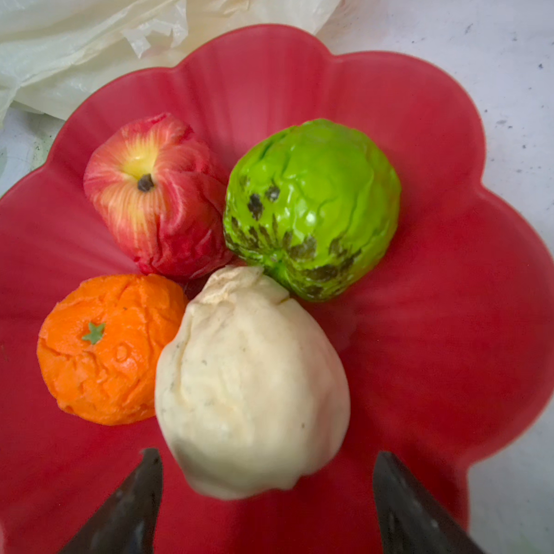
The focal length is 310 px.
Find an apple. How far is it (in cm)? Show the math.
Position in the image: (155, 177)
Edge pixels: (113, 235), (220, 165)
Apparent size = √((220 - 113)² + (235 - 165)²) = 128 px
Actual size ≈ 5.4 cm
Depth = focal length × actual size / apparent size = 310 × 5.4 / 128 = 13.1 cm
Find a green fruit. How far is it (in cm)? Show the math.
Position in the image: (312, 210)
Edge pixels: (242, 157), (386, 250)
Apparent size = √((386 - 242)² + (250 - 157)²) = 171 px
Actual size ≈ 6.3 cm
Depth = focal length × actual size / apparent size = 310 × 6.3 / 171 = 11.4 cm
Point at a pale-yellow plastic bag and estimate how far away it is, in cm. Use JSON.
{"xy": [35, 54], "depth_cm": 18.3}
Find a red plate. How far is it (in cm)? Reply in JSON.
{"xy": [448, 331], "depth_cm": 11.7}
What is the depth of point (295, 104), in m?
0.17
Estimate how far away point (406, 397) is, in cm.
12.0
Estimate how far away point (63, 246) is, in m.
0.18
